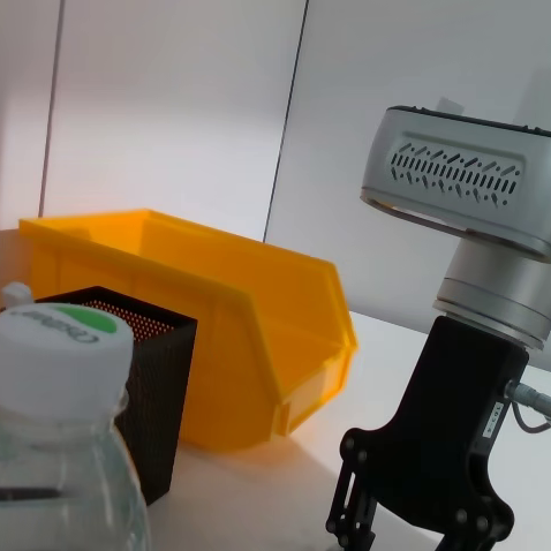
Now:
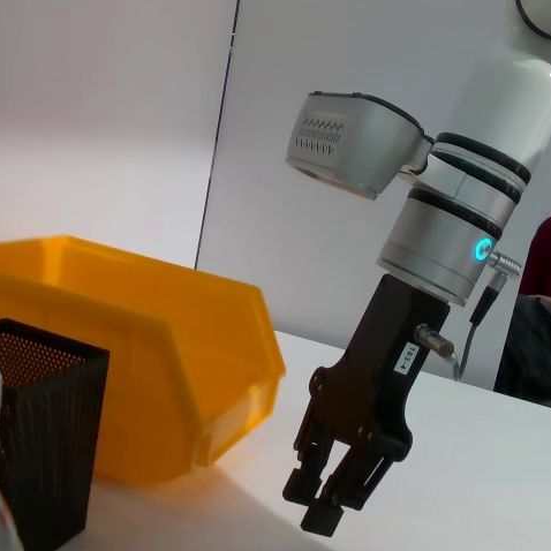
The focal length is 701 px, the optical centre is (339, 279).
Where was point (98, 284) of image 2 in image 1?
[177, 256]
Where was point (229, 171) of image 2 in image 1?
[299, 148]
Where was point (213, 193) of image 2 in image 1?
[283, 170]
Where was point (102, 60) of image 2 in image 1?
[182, 36]
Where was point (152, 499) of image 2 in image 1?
[231, 466]
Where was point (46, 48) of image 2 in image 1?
[131, 24]
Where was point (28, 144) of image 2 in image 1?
[113, 119]
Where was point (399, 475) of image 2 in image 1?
hidden
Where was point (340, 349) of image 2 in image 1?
[406, 329]
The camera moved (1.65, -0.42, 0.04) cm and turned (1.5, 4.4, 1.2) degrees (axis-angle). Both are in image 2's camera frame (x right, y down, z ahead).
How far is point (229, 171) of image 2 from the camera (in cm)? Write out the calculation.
In image 1: (299, 148)
Lens distortion: small
With the camera's turn undone = (299, 148) rotated by (-1.5, -4.4, -1.2) degrees = (242, 167)
Parallax in x = 242 − 229 = 13 px
Pixels from centre = 242 − 339 = -97 px
Depth = (focal length × move right − pixels from centre × move ahead) ÷ parallax = (701 × 1.65 − (-97) × 0.04) ÷ 13 = (1156.65 − (-3.88)) ÷ 13 = 1160.53 ÷ 13 = 89.3 cm
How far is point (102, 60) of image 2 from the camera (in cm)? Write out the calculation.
In image 1: (182, 36)
Lens distortion: small
With the camera's turn undone = (182, 36) rotated by (-1.5, -4.4, -1.2) degrees = (121, 56)
Parallax in x = 121 − 102 = 19 px
Pixels from centre = 121 − 339 = -218 px
Depth = (focal length × move right − pixels from centre × move ahead) ÷ parallax = (701 × 1.65 − (-218) × 0.04) ÷ 19 = (1156.65 − (-8.72)) ÷ 19 = 1165.37 ÷ 19 = 61.3 cm
